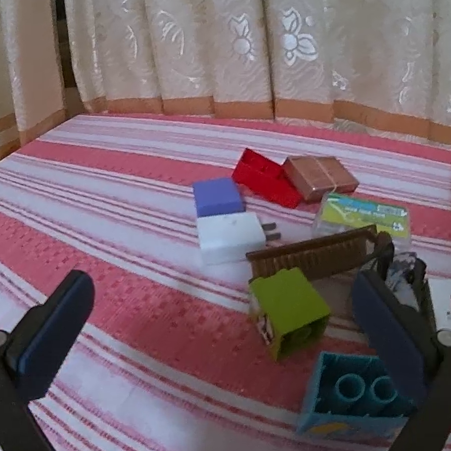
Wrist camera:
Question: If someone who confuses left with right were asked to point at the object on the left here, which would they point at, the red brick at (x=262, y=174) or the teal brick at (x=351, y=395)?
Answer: The teal brick

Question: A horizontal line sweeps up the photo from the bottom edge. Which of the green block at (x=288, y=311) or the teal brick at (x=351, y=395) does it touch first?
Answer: The teal brick

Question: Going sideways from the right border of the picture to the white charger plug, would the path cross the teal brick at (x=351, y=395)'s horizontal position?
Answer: Yes

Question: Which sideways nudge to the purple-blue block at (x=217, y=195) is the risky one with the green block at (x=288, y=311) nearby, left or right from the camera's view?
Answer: Right

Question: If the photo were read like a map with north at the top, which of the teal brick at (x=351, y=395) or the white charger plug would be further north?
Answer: The white charger plug

